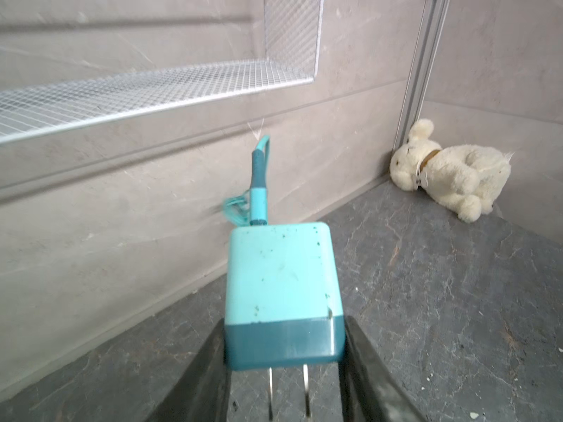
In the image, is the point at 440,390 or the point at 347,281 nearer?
the point at 440,390

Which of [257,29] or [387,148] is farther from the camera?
[387,148]

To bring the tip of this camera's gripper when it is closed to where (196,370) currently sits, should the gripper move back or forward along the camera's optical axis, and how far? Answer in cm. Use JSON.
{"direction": "back", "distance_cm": 2.5}

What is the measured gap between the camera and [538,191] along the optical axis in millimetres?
474

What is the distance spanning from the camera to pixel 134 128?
28.0 cm

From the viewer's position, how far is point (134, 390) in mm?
301

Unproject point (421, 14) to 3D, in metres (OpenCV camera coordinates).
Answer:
(0.301, -0.393, 0.478)

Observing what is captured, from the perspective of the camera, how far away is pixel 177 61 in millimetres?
271

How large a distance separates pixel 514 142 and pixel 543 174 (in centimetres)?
7.9

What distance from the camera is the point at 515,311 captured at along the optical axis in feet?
1.121

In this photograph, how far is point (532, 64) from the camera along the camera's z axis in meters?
0.412

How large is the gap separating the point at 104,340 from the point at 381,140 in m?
0.668

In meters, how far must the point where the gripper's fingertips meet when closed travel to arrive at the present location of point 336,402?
0.248

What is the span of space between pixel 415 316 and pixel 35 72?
20.20 inches

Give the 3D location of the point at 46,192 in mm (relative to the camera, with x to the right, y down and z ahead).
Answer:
(-254, -19, 262)

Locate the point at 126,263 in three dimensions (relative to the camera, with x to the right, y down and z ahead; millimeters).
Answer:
(-222, 69, 348)

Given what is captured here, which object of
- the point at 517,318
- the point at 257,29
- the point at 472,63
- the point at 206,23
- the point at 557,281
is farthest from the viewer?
the point at 472,63

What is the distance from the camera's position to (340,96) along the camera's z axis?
44.7 centimetres

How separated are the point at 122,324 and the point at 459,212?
65.1 centimetres

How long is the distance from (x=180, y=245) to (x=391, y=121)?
555 millimetres

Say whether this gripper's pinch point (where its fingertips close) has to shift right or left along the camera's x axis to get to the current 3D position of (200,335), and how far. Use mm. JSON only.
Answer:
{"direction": "left", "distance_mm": 116}

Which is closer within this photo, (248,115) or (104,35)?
(104,35)

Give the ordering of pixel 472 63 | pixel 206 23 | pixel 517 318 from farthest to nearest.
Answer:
pixel 472 63
pixel 517 318
pixel 206 23

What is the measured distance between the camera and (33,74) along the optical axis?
0.215m

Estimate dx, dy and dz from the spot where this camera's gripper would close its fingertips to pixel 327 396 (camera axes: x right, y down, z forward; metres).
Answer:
(0.052, 0.155, 0.186)

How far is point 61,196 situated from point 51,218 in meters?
0.027

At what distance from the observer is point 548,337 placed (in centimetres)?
31.2
